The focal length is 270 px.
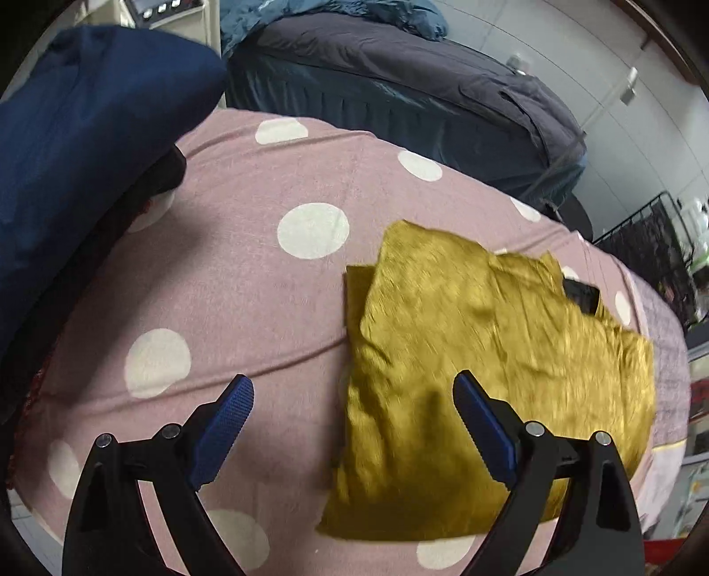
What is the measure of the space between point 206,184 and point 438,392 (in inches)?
12.34

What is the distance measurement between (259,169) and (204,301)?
0.566 ft

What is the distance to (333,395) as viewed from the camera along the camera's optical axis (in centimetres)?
21.2

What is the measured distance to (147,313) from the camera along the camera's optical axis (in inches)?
7.93

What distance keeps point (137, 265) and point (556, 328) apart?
40.4 centimetres

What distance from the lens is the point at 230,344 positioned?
8.30 inches

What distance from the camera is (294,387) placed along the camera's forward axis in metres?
0.21

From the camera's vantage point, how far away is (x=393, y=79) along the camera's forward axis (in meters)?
0.65

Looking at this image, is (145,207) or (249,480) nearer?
(249,480)

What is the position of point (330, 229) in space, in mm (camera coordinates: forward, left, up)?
(275, 24, 68)

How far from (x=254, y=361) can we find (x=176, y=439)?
149 millimetres

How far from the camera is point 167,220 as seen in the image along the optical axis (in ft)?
0.79

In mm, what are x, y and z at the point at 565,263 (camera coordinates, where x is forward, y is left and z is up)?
(355, -358, 55)

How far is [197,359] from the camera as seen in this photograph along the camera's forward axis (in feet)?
0.65

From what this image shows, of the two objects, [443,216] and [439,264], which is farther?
[443,216]

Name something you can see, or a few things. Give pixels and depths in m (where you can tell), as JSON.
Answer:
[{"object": "folded gold garment", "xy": [478, 363]}, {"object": "pink polka-dot bedspread", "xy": [248, 283], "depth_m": 0.235}]

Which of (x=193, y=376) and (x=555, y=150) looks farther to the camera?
(x=555, y=150)

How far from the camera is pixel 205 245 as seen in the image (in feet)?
0.79
